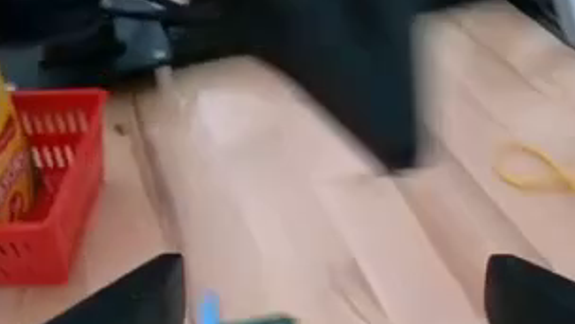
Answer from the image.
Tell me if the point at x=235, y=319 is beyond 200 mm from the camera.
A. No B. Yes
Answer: B. Yes
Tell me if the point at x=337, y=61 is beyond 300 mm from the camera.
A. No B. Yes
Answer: A. No
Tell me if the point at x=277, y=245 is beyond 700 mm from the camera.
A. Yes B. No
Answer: B. No
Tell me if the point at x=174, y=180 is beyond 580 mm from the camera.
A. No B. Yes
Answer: A. No
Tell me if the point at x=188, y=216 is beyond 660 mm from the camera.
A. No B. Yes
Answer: A. No
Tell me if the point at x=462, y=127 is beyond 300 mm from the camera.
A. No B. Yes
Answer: B. Yes
